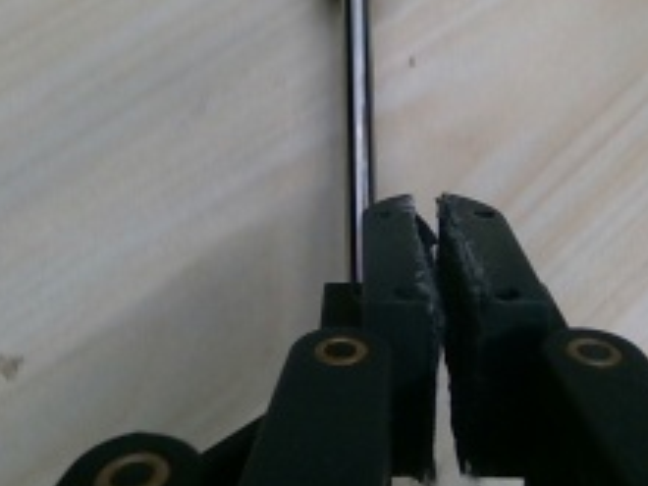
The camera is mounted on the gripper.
The surface at <617, 107> from the surface at <516, 110>, distance, in inches? Leave out the unit. 1.0
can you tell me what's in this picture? a dark gripper with its two jaws close together sits over a pale, streaky surface, with a thin shiny metal rod running up beside the left jaw.
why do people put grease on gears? it cuts down friction and wear so the gears turn smoothly and last longer.
how far between the thin metal shaft @ <354, 107> and the surface at <396, 178>
Use inches. Leave out the unit. 0.7
How far from the camera would you say the thin metal shaft @ <354, 107> is, in inches? Leave out the unit. 5.7
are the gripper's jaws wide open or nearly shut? they're nearly shut, with just a narrow gap between them.
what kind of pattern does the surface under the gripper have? pale, wood-like streaks
